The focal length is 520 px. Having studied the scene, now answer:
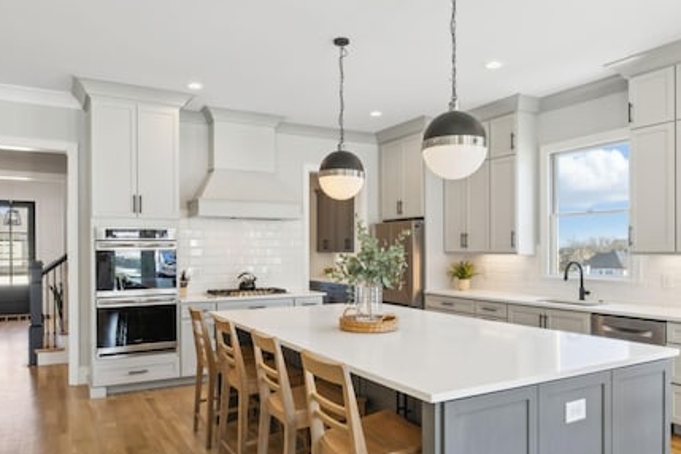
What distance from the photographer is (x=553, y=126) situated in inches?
208

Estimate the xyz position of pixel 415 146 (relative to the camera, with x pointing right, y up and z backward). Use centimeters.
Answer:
(87, 94, -621)

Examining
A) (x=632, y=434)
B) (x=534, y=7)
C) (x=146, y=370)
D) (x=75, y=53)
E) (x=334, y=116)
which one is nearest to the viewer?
(x=632, y=434)

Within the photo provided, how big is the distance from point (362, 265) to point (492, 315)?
2567mm

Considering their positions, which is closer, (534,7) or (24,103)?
(534,7)

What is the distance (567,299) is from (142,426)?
3910 millimetres

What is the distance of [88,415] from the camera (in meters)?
4.12

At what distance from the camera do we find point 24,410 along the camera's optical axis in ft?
13.8

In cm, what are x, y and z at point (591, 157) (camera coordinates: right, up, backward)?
(236, 64, -499)

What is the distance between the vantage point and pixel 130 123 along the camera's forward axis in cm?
489

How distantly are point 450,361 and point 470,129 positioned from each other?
1176 millimetres

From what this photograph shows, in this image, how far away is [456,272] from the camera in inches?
231

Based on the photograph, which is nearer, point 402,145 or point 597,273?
point 597,273

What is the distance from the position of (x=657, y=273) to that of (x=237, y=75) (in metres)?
3.88

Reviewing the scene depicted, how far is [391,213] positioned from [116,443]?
13.3 ft

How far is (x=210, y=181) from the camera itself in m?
5.46

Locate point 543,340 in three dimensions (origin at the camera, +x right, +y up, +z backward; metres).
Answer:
(1.04, -0.58, -2.68)

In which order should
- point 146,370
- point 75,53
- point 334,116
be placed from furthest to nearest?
1. point 334,116
2. point 146,370
3. point 75,53

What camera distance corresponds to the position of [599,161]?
4.92 meters

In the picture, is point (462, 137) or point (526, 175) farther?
point (526, 175)

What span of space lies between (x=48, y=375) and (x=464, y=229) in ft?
15.5

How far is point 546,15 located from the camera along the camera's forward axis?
340cm

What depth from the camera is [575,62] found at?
4.28 metres
